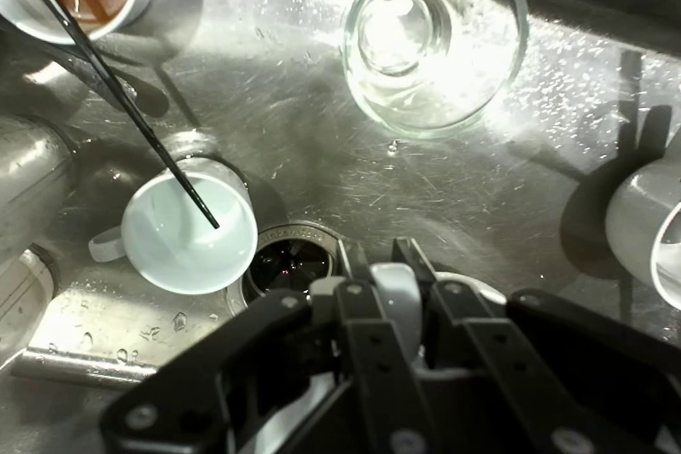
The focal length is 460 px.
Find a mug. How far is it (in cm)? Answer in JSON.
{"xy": [651, 221], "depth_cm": 31.3}
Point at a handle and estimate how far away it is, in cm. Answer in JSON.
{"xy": [107, 250], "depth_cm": 30.8}
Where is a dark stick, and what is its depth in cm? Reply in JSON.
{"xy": [68, 21], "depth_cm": 24.3}
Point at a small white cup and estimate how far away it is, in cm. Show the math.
Position in the image: (191, 257)
Endpoints: (137, 190), (233, 280)
Span in pixels = sqrt((233 - 137)^2 + (280 - 190)^2) = 132 px
Real span ≈ 8.7 cm
Distance from the camera = focal length * real span / span in pixels = 460 * 8.7 / 132 = 30.3 cm
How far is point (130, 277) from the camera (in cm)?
39.0
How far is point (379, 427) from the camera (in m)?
0.072
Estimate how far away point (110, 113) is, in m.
0.339
